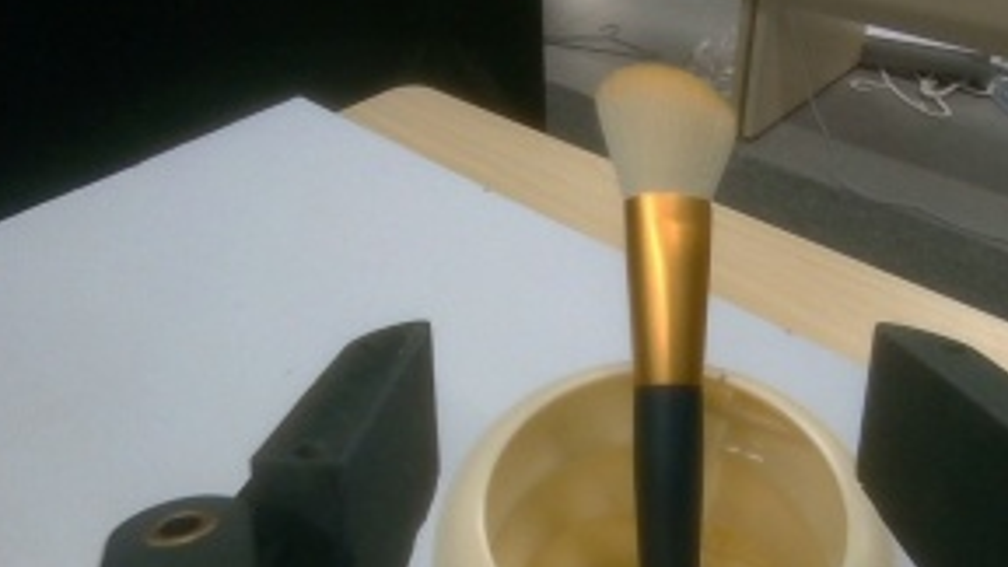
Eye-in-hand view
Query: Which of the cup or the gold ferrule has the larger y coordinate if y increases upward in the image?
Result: the gold ferrule
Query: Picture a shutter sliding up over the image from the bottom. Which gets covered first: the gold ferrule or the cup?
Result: the cup
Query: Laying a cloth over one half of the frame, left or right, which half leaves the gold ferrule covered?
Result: right
